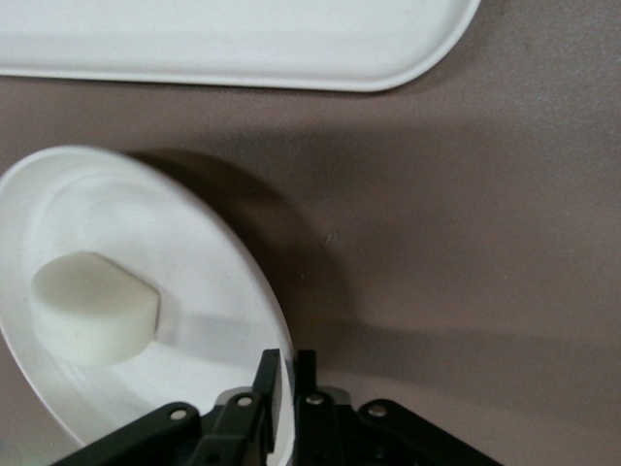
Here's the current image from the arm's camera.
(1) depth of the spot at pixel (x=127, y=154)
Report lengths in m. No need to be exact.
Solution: I'd estimate 0.19 meters.
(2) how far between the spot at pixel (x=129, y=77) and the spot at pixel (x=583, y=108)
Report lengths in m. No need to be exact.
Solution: Straight line: 0.18 meters.
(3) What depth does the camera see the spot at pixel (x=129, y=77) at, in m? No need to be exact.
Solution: Looks like 0.17 meters.
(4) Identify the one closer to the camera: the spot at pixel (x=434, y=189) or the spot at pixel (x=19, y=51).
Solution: The spot at pixel (x=434, y=189) is the nearer one.
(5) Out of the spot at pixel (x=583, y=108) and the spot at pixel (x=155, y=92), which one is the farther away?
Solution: The farther one is the spot at pixel (x=155, y=92).
